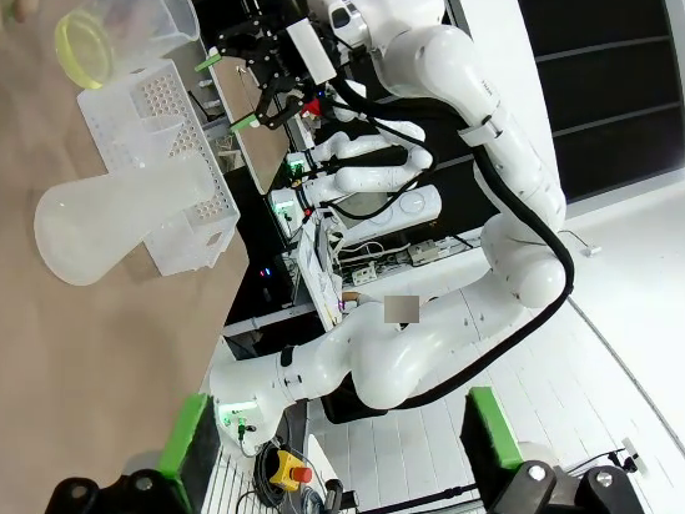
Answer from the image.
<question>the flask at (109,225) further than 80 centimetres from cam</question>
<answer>no</answer>
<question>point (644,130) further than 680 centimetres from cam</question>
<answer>no</answer>
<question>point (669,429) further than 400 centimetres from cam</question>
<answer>no</answer>
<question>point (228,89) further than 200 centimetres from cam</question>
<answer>no</answer>
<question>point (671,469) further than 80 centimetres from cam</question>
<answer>yes</answer>
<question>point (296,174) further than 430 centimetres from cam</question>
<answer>no</answer>
